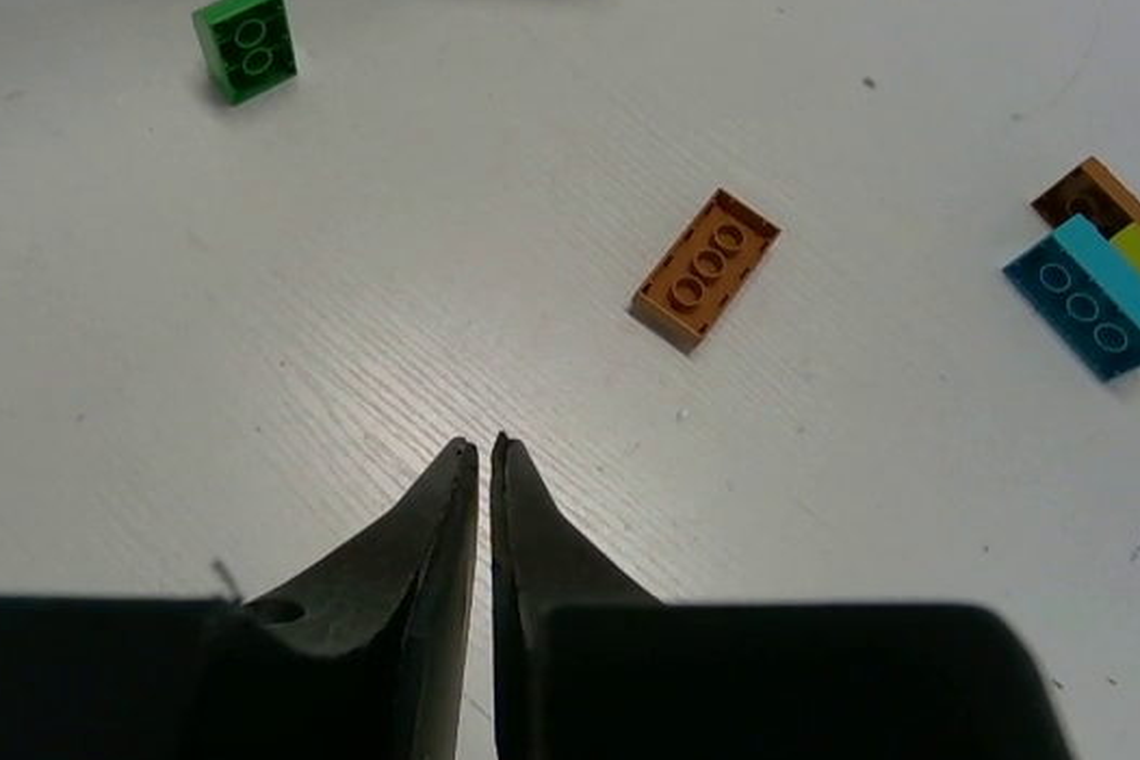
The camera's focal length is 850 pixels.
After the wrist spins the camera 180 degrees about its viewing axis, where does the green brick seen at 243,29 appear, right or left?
right
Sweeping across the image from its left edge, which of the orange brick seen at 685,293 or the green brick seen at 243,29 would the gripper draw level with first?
the green brick
